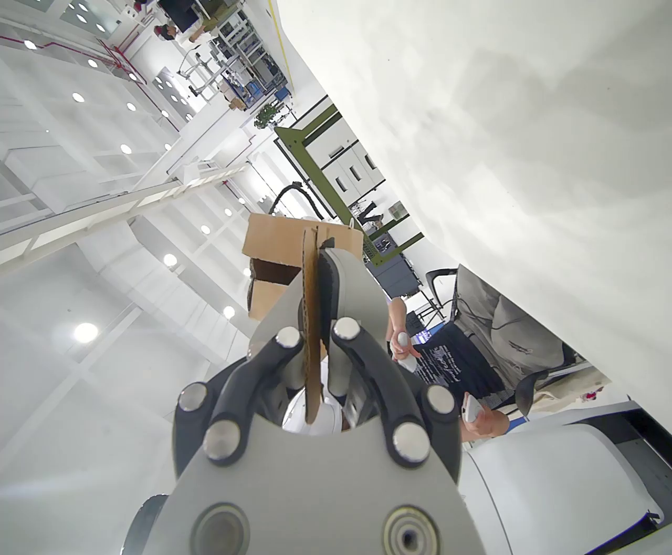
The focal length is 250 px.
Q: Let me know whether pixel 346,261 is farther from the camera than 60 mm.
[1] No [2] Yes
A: 2
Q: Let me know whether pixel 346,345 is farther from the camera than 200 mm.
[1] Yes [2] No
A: 2
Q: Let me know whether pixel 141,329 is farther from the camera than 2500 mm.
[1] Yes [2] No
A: 1
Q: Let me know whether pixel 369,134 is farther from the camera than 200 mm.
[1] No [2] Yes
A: 2
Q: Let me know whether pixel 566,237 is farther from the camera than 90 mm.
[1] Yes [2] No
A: 1
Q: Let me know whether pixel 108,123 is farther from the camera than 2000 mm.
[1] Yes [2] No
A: 1
